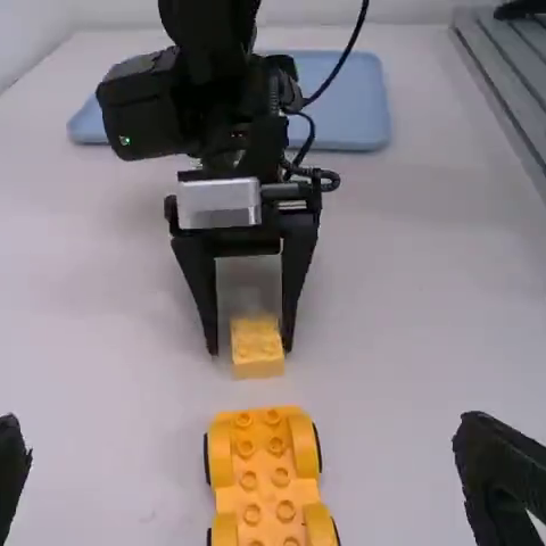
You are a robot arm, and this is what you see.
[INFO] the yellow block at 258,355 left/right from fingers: right by 1.2 centimeters
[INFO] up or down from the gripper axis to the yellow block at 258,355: down
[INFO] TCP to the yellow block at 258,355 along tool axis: 16.3 centimeters
